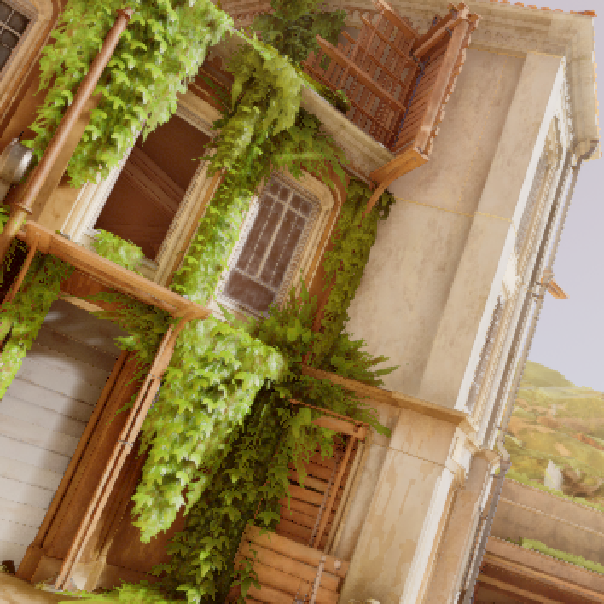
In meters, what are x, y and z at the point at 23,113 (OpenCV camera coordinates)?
(-3.79, -2.50, 8.32)

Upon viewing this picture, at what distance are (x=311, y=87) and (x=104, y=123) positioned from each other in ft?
11.7

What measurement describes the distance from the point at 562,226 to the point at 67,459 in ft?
38.0

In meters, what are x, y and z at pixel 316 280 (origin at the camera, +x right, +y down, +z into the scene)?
(0.32, -0.34, 10.43)

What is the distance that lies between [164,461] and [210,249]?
3527 mm

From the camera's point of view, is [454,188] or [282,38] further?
[282,38]

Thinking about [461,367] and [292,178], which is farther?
[292,178]

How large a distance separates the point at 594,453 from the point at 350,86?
1816cm

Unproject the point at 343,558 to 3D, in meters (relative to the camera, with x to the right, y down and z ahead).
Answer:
(0.69, 4.21, 8.40)

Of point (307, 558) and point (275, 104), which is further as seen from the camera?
point (275, 104)

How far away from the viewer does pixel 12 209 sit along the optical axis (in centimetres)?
805

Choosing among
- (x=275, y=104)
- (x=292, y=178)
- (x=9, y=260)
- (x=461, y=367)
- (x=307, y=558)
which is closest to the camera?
(x=9, y=260)

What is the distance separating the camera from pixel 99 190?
9.07 metres

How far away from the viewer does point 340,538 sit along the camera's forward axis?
8.58 meters

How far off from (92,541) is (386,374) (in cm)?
544

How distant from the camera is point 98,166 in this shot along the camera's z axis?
348 inches

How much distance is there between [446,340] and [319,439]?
285cm

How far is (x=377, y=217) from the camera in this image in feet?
35.7

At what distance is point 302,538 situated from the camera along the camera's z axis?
28.9ft

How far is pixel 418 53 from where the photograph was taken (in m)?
11.9

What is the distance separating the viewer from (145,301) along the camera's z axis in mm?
8763

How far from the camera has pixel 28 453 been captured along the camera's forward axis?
318 inches

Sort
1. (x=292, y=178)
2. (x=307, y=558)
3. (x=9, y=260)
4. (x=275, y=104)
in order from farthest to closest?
1. (x=292, y=178)
2. (x=275, y=104)
3. (x=307, y=558)
4. (x=9, y=260)
